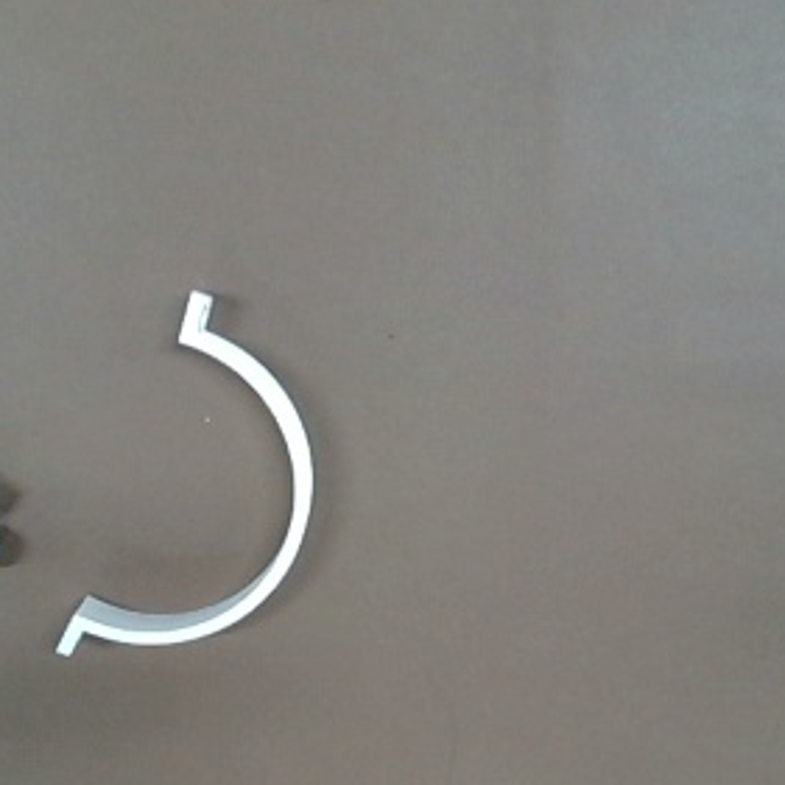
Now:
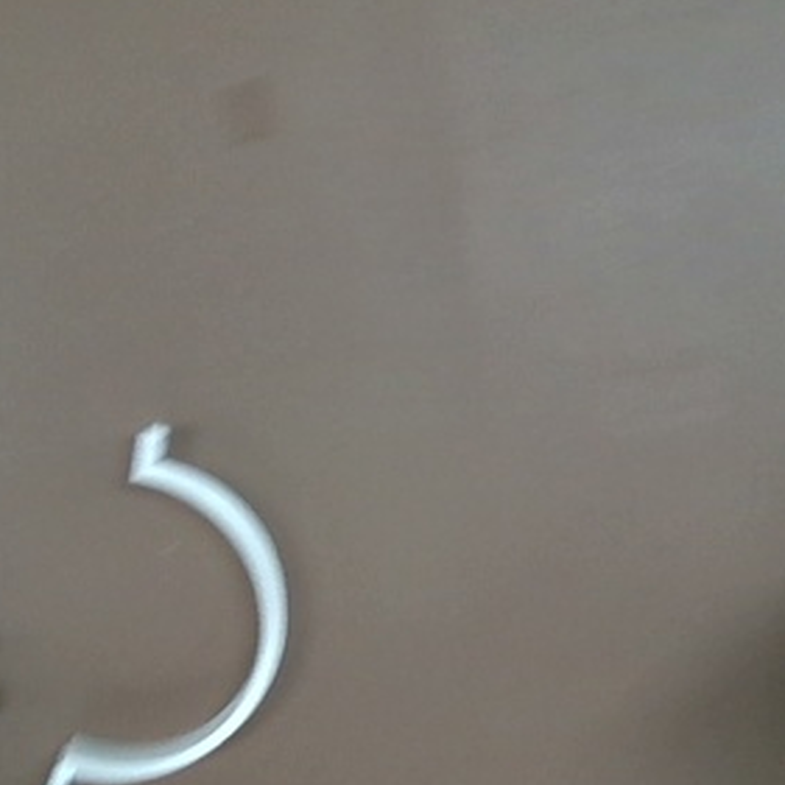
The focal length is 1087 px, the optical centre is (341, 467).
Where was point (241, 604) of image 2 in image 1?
[272, 484]
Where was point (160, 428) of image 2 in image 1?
[209, 296]
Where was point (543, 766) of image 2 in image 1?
[562, 693]
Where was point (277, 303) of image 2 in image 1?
[347, 176]
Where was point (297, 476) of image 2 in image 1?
[345, 361]
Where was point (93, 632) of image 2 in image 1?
[122, 493]
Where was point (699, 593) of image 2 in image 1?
[756, 539]
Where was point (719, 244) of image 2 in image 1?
out of view
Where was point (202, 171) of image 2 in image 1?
[284, 25]
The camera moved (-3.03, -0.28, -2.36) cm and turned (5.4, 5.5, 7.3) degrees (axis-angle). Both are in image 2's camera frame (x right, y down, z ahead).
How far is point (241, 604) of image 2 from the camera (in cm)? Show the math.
Same point in image 1: (272, 484)
Lens distortion: small
Corrected for the turn = (272, 484) rotated by (-5.4, -5.5, -7.3) degrees = (175, 603)
Shift in x = 175 - 241 = -66 px
Pixels from centre = 175 - 341 = -166 px
Depth = (focal length * move right - pixels from centre * move ahead) / shift = (1087 * (-3.03) - (-166) * (-2.36)) / (-66) = (-3293.61 - 391.76) / (-66) = -3685.37 / (-66) = 55.8 cm
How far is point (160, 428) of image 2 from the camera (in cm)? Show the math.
Same point in image 1: (209, 296)
Lens distortion: small
Corrected for the turn = (209, 296) rotated by (-5.4, -5.5, -7.3) degrees = (89, 422)
Shift in x = 89 - 160 = -71 px
Pixels from centre = 89 - 341 = -252 px
Depth = (focal length * move right - pixels from centre * move ahead) / shift = (1087 * (-3.03) - (-252) * (-2.36)) / (-71) = (-3293.61 - 594.72) / (-71) = -3888.33 / (-71) = 54.8 cm
